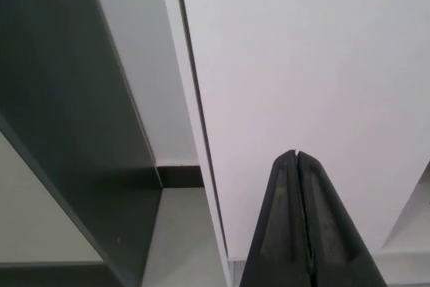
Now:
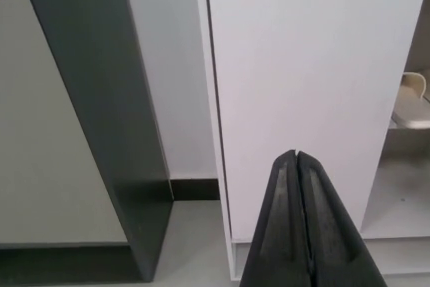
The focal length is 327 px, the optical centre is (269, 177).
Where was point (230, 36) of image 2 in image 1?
[217, 23]
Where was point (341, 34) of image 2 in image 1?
[394, 20]
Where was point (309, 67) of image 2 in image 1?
[338, 68]
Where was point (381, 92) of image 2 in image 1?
out of view
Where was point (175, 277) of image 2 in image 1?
[165, 286]
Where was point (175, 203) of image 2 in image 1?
[165, 191]
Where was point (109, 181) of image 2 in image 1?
[68, 203]
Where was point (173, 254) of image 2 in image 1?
[163, 256]
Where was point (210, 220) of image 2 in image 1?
[205, 216]
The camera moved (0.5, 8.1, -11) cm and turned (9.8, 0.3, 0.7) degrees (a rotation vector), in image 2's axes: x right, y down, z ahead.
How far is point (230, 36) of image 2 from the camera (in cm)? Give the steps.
Match in image 1: (217, 23)
Lens distortion: small
With the camera's turn undone = (217, 23) rotated by (-9.8, -0.3, -0.7) degrees = (217, 87)
Disparity in y = 87 − 36 = 51 px
Pixels from centre = 87 − 177 = -90 px
Depth = (focal length × move down − pixels from centre × move ahead) ÷ disparity = (327 × 8.1 − (-90) × (-11)) ÷ 51 = (2648.7 − 990) ÷ 51 = 1658.7 ÷ 51 = 32.5 cm
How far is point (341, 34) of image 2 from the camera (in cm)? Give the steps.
Match in image 1: (394, 20)
Lens distortion: small
With the camera's turn undone = (394, 20) rotated by (-9.8, -0.3, -0.7) degrees = (383, 83)
Disparity in y = 83 − 34 = 49 px
Pixels from centre = 83 − 177 = -94 px
Depth = (focal length × move down − pixels from centre × move ahead) ÷ disparity = (327 × 8.1 − (-94) × (-11)) ÷ 49 = (2648.7 − 1034) ÷ 49 = 1614.7 ÷ 49 = 33.0 cm
